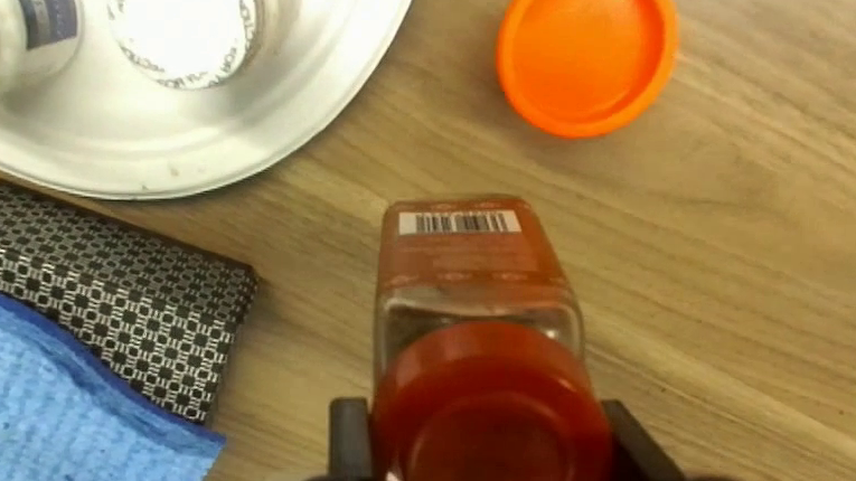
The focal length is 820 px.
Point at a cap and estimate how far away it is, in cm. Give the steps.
Pixel: (586, 46)
Edge pixels: (497, 45), (676, 45)
Apparent size = 676 - 497 = 179 px
Actual size ≈ 5.1 cm
Distance = focal length · actual size / apparent size = 820 · 5.1 / 179 = 23.4 cm
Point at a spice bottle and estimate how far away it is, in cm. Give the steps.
Pixel: (487, 415)
Edge pixels: (377, 384), (584, 370)
Apparent size = √((584 - 377)² + (384 - 370)²) = 207 px
Actual size ≈ 3.8 cm
Distance = focal length · actual size / apparent size = 820 · 3.8 / 207 = 15.1 cm
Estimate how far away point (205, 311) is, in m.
0.29
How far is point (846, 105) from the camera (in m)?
0.29
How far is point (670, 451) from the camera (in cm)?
36.5
